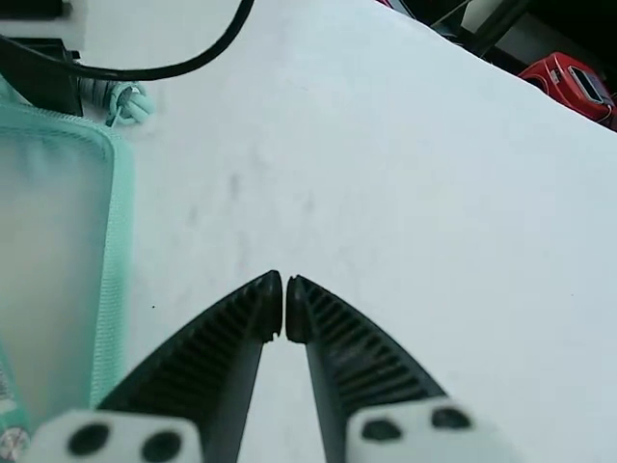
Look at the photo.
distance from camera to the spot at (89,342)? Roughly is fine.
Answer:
7 inches.
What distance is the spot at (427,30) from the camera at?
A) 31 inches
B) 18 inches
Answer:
B
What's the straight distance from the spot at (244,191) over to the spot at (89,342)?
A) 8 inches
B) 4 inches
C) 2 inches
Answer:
B
